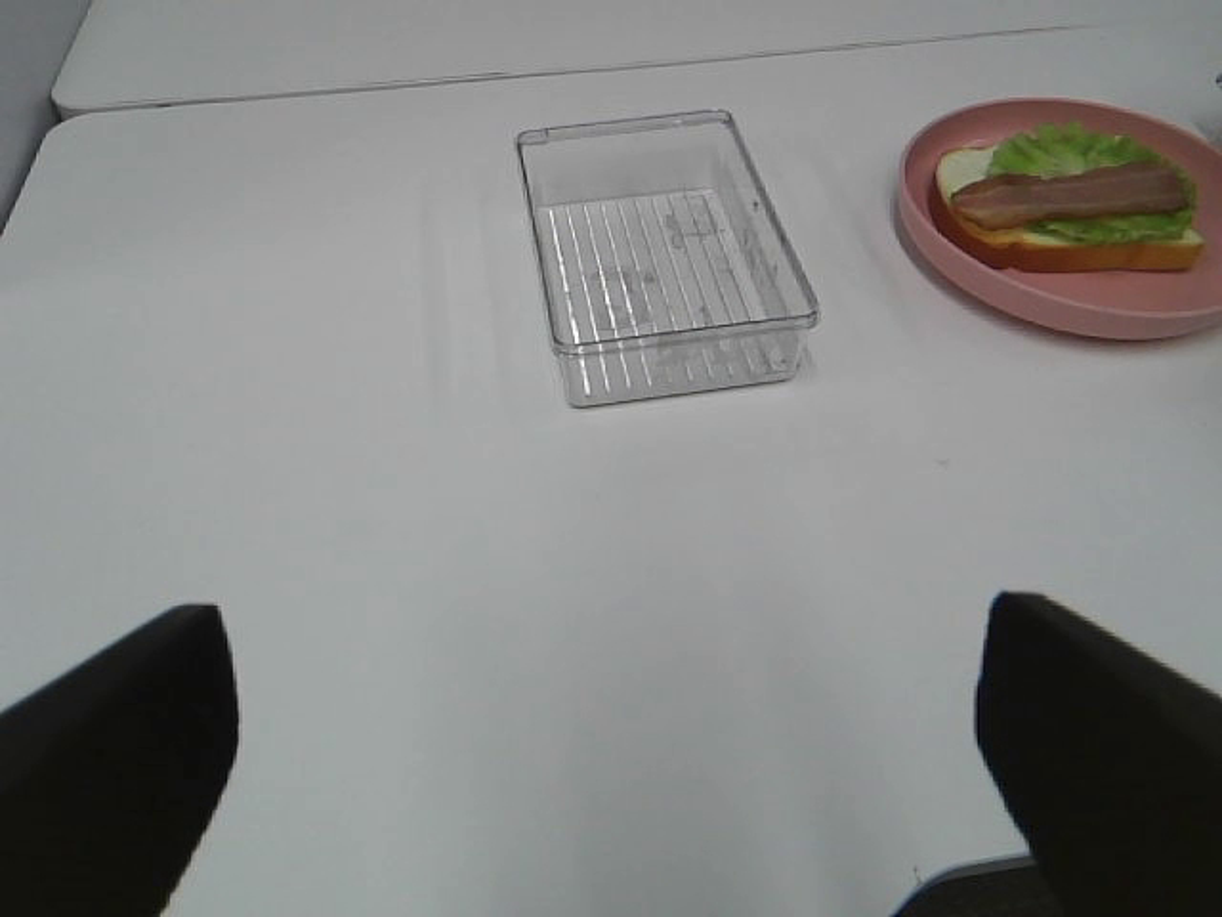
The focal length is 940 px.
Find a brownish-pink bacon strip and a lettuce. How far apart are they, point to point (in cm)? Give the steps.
Brownish-pink bacon strip: pixel (999, 201), depth ≈ 53.9 cm
Lettuce: pixel (1051, 151), depth ≈ 58.2 cm
Offset across the image ≈ 6.3 cm
Depth offset = 58.2 - 53.9 = 4.3 cm
Straight-line distance = sqrt(offset across the image^2 + depth offset^2) = sqrt(6.3^2 + 4.3^2) = 7.6 cm
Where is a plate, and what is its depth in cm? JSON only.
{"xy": [1114, 304], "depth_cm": 52.5}
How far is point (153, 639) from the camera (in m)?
0.104
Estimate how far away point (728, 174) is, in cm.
57.9
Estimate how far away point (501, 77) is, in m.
0.702
